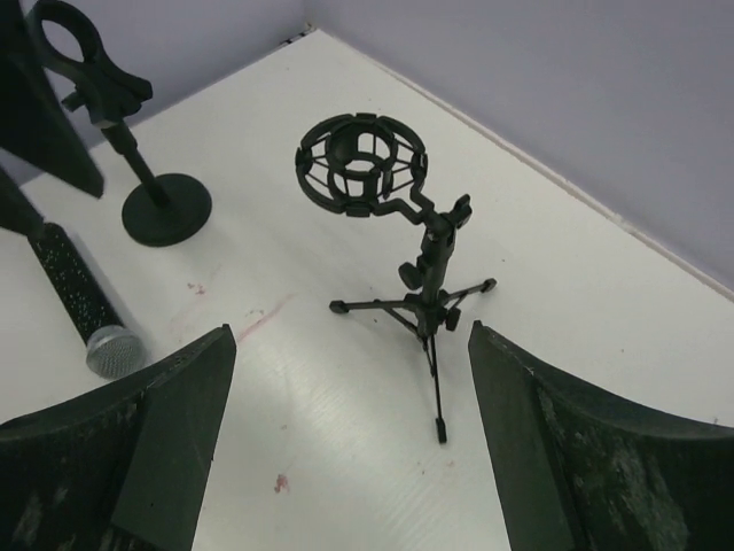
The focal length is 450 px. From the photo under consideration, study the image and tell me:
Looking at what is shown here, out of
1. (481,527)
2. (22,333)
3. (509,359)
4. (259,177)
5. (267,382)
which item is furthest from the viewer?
(259,177)

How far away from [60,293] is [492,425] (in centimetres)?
51.4

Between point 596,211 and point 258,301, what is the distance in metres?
0.419

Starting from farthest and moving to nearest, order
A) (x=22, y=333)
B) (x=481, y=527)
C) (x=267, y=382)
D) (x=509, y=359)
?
(x=22, y=333)
(x=267, y=382)
(x=481, y=527)
(x=509, y=359)

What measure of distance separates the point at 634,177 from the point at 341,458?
0.441 meters

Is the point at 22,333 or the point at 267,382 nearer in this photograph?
the point at 267,382

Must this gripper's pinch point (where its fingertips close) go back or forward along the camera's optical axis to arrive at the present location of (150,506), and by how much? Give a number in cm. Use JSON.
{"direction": "back", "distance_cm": 5.6}

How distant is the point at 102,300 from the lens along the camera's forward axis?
0.474 metres

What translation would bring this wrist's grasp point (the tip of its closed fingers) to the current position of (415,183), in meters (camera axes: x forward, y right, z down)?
(0.175, 0.039, -0.088)

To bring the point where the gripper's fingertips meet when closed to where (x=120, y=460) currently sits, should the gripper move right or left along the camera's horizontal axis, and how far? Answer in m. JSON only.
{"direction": "left", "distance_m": 0.040}

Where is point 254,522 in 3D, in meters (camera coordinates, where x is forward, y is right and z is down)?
(0.389, -0.101, 0.213)

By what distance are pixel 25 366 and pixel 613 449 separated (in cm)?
57.4

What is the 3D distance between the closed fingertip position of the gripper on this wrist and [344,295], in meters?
0.353

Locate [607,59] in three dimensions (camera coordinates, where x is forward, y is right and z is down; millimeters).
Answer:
(451, 240, -221)

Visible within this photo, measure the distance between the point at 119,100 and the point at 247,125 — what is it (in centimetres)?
27.4

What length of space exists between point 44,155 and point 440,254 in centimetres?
24.1

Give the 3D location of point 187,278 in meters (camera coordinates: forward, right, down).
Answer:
(0.520, -0.211, 0.000)

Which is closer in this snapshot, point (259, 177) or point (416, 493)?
point (416, 493)

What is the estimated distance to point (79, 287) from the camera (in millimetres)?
478

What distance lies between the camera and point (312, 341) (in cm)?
47.4

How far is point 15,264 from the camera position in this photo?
1.767ft

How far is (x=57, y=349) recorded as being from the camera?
47.9 centimetres

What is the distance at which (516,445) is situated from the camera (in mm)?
105

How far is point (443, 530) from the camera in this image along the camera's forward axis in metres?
0.381

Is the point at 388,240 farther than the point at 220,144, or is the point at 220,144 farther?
the point at 220,144

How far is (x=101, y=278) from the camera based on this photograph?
52.4 cm

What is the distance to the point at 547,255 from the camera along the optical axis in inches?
20.42
